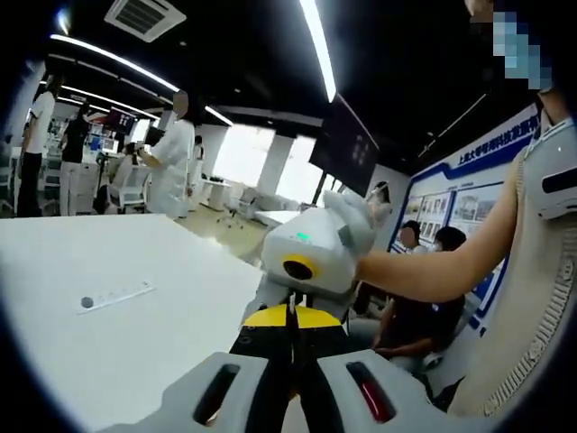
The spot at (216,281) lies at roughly two feet from the camera.
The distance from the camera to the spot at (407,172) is fourteen feet.
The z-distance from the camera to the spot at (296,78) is eight feet.
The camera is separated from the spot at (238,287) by two feet.
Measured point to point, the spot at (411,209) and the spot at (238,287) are thirteen feet apart.
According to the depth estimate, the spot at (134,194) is six feet from the camera.
